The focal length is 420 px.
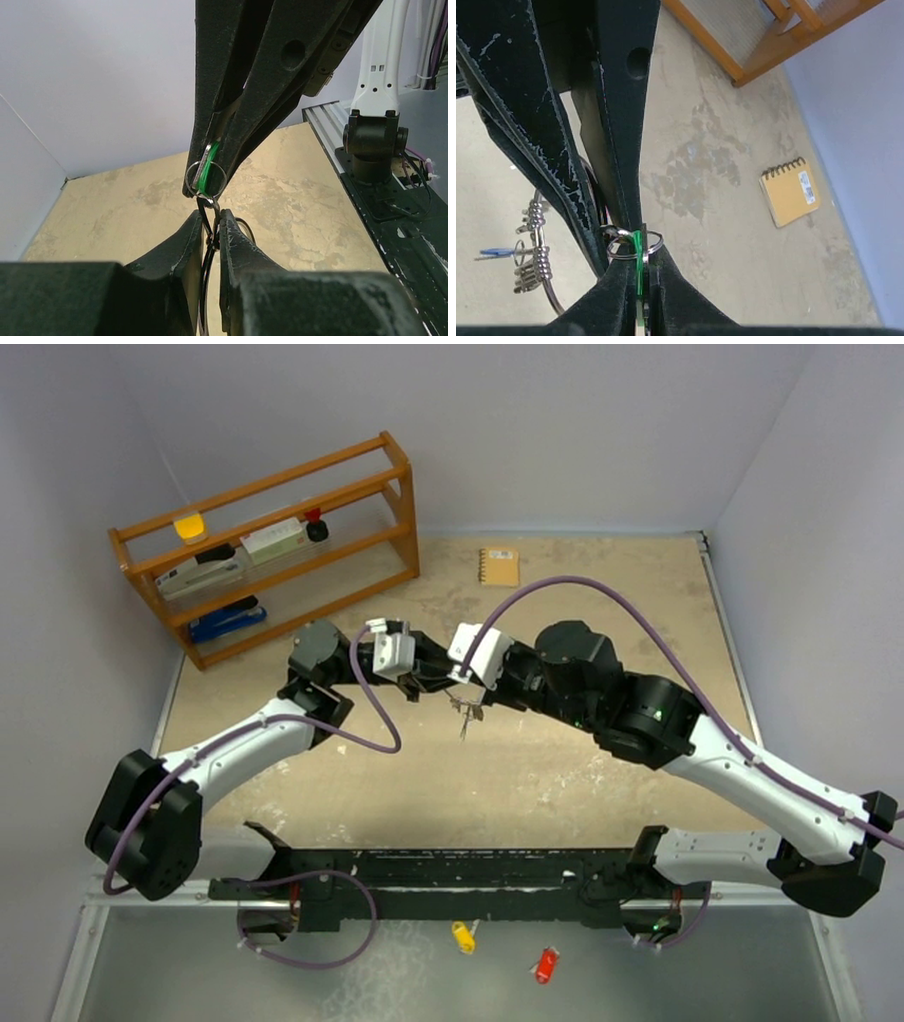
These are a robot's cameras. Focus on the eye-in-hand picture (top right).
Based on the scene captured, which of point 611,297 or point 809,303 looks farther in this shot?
point 809,303

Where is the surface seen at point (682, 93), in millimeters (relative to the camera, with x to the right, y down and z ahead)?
(2, -101, 584)

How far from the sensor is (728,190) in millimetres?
589

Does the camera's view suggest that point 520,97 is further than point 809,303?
No

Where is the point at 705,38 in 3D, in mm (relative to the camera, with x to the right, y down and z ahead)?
(35, -179, 601)

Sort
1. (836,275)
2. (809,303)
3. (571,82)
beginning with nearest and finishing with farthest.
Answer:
(571,82)
(809,303)
(836,275)

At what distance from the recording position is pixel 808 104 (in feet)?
2.390

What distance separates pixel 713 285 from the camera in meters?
0.537

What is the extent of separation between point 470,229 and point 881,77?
59.1 centimetres

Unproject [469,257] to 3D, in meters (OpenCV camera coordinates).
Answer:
(-0.208, 0.087, 0.387)

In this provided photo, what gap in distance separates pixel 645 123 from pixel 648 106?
0.074 ft

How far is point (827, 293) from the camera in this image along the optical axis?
0.651 metres

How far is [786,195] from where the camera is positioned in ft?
2.081

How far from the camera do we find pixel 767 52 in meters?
0.615

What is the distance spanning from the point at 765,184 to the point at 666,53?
232 mm

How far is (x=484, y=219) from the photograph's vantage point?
1.325ft

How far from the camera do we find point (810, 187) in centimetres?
66.7

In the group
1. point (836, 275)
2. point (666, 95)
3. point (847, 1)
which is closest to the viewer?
point (847, 1)

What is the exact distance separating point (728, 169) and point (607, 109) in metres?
0.479

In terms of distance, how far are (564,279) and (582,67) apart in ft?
1.154

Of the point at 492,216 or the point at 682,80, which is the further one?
the point at 682,80

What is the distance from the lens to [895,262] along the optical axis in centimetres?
69.6

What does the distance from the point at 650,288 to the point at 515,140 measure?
0.058m
